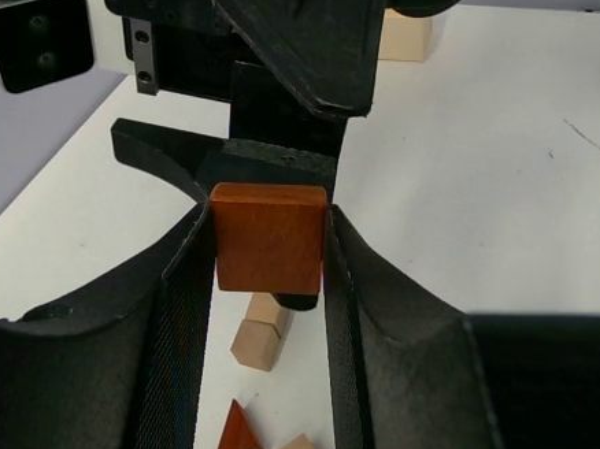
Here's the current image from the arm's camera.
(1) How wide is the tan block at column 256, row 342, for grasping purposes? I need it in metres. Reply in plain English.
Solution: Close to 0.038 m.
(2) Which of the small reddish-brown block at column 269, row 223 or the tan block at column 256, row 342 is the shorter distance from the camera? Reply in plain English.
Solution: The small reddish-brown block is nearer the lens.
